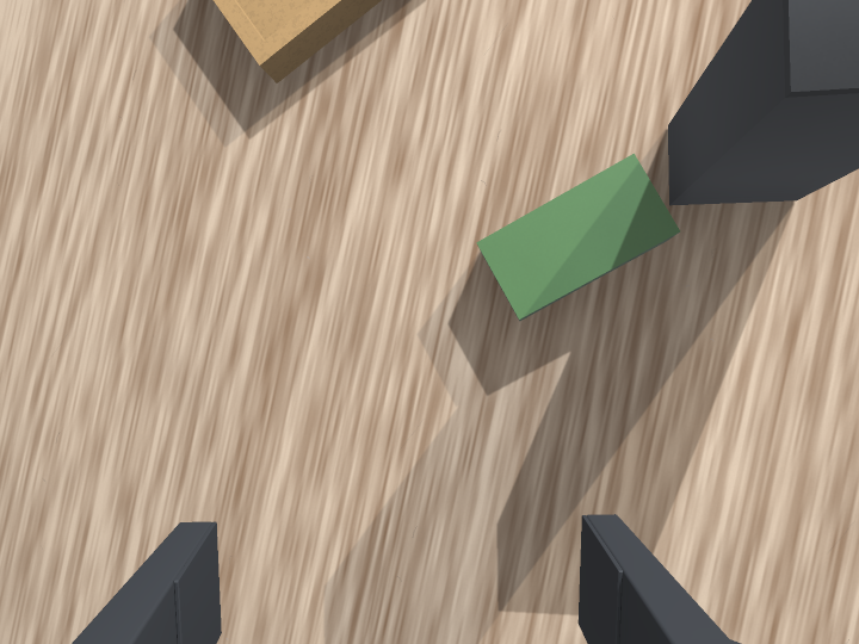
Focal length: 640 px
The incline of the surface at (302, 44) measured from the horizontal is 90 deg.
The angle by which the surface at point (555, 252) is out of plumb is 90 deg.
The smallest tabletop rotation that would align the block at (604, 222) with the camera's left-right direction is 29 deg.
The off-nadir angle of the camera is 9 deg.
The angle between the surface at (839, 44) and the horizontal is 0 deg.
